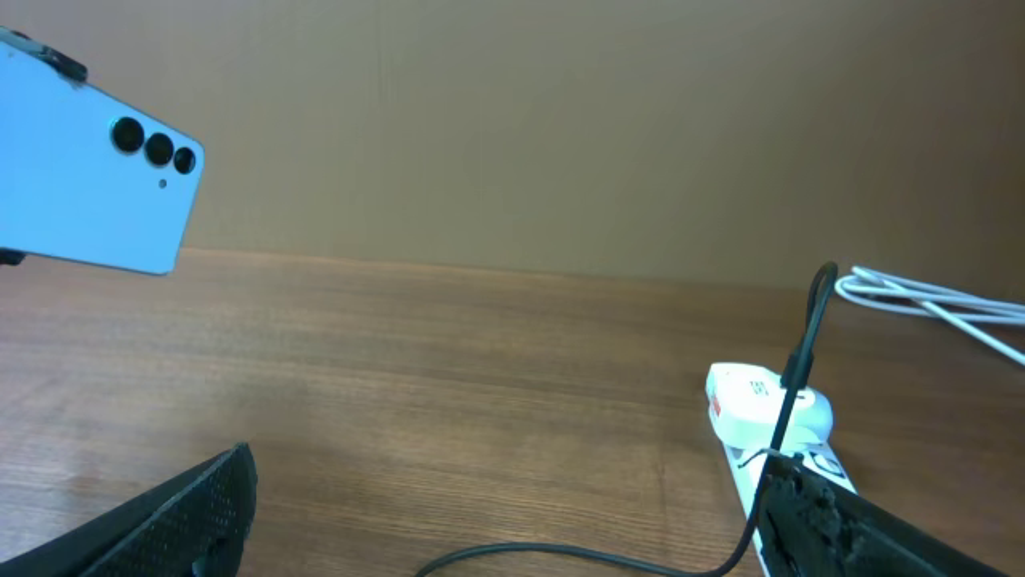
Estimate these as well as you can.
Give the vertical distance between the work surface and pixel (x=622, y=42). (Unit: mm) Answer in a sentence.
Measured up from the work surface, pixel (x=622, y=42) is at 257 millimeters.
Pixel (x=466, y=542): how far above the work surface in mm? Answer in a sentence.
Measured up from the work surface, pixel (x=466, y=542) is at 0 millimeters.
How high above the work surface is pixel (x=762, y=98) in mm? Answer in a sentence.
Pixel (x=762, y=98) is 209 millimeters above the work surface.
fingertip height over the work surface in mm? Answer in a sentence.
To bring its tips level with the work surface, the hand must descend 187 millimeters.
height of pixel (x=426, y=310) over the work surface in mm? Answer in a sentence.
Measured up from the work surface, pixel (x=426, y=310) is at 0 millimeters.
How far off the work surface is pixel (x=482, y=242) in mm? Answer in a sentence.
Measured up from the work surface, pixel (x=482, y=242) is at 32 millimeters.
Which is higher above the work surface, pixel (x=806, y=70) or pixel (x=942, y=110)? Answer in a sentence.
The one that's higher is pixel (x=806, y=70).
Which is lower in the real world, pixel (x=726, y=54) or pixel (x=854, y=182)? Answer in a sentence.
Of pixel (x=726, y=54) and pixel (x=854, y=182), pixel (x=854, y=182) is lower.
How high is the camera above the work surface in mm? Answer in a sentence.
The lens's height over the work surface is 260 millimeters.
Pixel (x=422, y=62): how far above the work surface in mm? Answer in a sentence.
Relative to the work surface, the height of pixel (x=422, y=62) is 233 millimeters.
